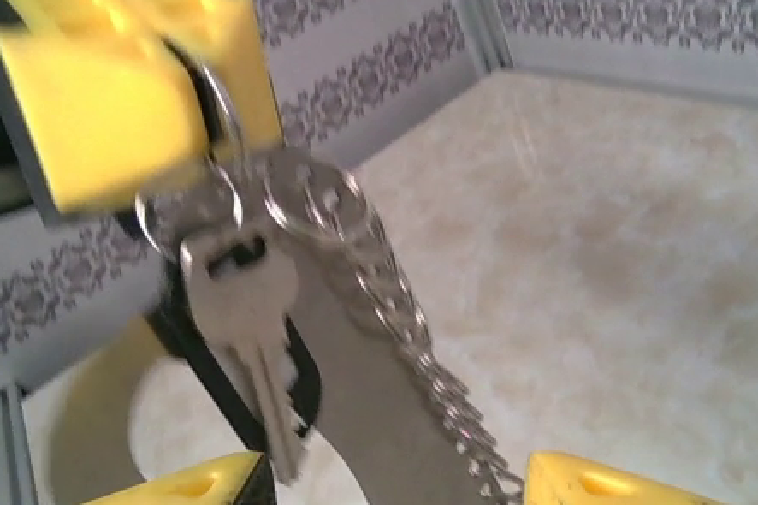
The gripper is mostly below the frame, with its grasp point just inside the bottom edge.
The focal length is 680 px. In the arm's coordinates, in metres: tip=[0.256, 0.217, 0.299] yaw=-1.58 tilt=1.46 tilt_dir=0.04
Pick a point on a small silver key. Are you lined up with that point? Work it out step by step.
Small silver key: at (243, 319)
Where the gripper would land if lowered straight down: below the image
Gap right in the image ≈ -0.026 m
Gap up in the image ≈ 0.035 m
Image right, in the arm's axes = (cos(yaw), sin(yaw)) = (cos(-1.58), sin(-1.58)) = (-0.009, -1.000)
Image up, in the arm's axes = (-sin(yaw), cos(yaw)) = (1.000, -0.009)
Move = gap right × image right + gap up × image up = -0.026 × (-0.009, -1.000) + 0.035 × (1.000, -0.009) = (0.035, 0.026) m
Target = tip + move = (0.256, 0.217) + (0.035, 0.026) = (0.291, 0.243) m
Length of the move = √(0.035² + 0.026²) = 0.044 m
Lined up (within 0.02 m)? 0.044 ≥ 0.02, so no
